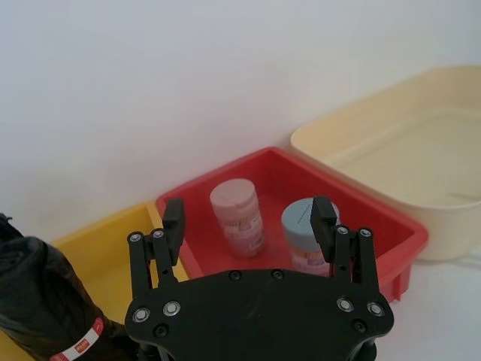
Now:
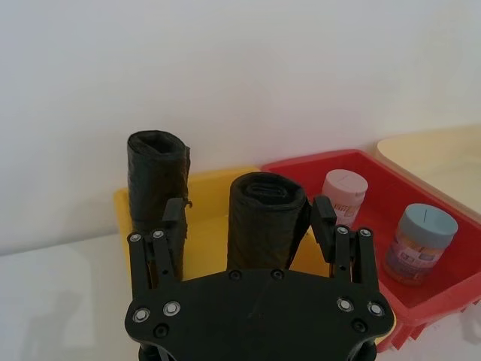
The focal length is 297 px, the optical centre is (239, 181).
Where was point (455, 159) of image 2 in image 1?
[413, 119]
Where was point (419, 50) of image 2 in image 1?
[300, 23]
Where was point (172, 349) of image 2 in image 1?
on the gripper
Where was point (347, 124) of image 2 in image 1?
[246, 126]
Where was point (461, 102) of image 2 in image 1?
[390, 58]
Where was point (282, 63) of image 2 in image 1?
[122, 94]
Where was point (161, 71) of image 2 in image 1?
out of view
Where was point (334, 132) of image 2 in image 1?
[233, 139]
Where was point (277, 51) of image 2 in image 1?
[109, 85]
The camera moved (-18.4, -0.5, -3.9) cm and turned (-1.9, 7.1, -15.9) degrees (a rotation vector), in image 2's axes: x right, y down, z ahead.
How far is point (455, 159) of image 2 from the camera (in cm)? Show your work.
Match in image 1: (413, 119)
Lens distortion: small
Without the rotation = (413, 119) rotated by (1.9, -7.1, 15.9) degrees = (378, 155)
Disparity in x = 378 - 455 = -77 px
Pixels from centre = 378 - 239 = 139 px
Depth = (focal length * move right - pixels from centre * move ahead) / disparity = (297 * (-18.4) - 139 * (-3.9)) / (-77) = (-5464.8 - (-542.1)) / (-77) = -4922.7 / (-77) = 63.9 cm
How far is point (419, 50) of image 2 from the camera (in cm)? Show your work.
Match in image 1: (300, 23)
Lens distortion: small
Without the rotation = (300, 23) rotated by (1.9, -7.1, 15.9) degrees = (305, 32)
Disparity in x = 305 - 419 = -114 px
Pixels from centre = 305 - 239 = 66 px
Depth = (focal length * move right - pixels from centre * move ahead) / disparity = (297 * (-18.4) - 66 * (-3.9)) / (-114) = (-5464.8 - (-257.4)) / (-114) = -5207.4 / (-114) = 45.7 cm
